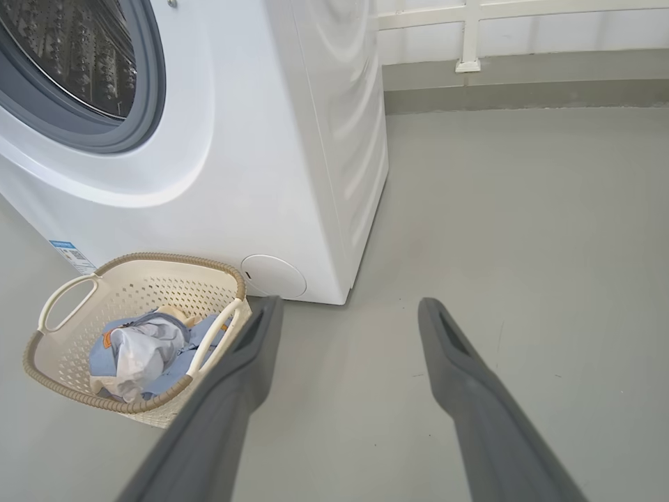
**Question:** Camera-to-basket at pixel (124,293) range? Round it. Tell me briefly.
**Answer:** Maybe 0.57 metres.

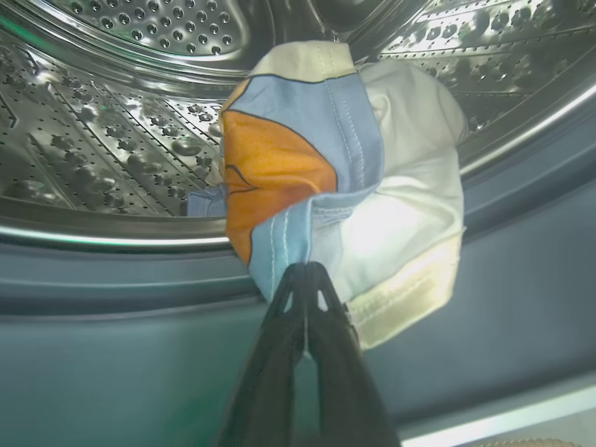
**Question:** Camera-to-spot at pixel (354,149) range? Round it. Tell me briefly.
**Answer:** Maybe 0.12 metres.

